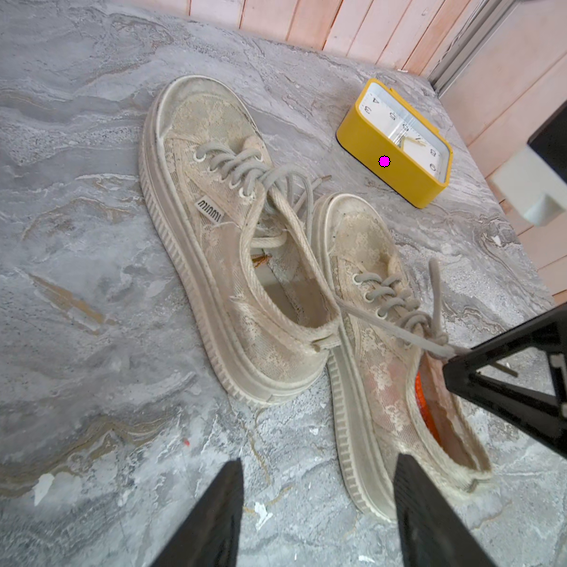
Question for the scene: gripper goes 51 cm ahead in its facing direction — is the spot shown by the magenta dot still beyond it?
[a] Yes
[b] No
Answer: b
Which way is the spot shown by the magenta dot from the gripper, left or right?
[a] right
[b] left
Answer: a
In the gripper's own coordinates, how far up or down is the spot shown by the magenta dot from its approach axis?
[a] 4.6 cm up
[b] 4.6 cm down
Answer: a
